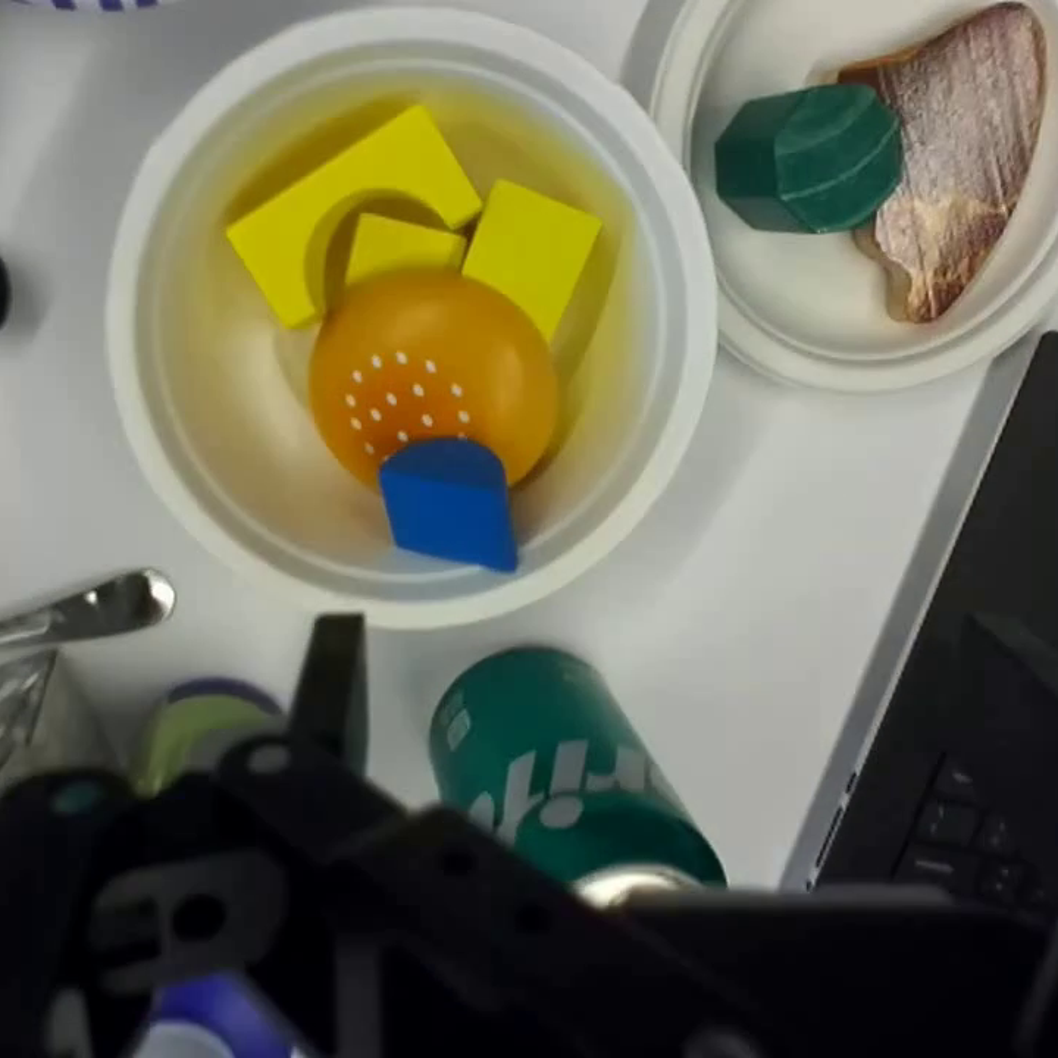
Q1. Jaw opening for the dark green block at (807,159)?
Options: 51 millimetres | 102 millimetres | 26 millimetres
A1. 51 millimetres

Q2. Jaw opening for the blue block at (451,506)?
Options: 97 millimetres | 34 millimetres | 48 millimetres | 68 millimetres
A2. 34 millimetres

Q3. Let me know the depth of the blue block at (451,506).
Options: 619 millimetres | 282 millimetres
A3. 282 millimetres

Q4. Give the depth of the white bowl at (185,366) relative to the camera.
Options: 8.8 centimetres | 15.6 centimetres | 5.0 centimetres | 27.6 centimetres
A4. 27.6 centimetres

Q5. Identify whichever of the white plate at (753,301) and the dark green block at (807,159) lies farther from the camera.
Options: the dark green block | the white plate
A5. the white plate

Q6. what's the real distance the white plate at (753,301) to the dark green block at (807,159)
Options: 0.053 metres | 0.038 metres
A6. 0.053 metres

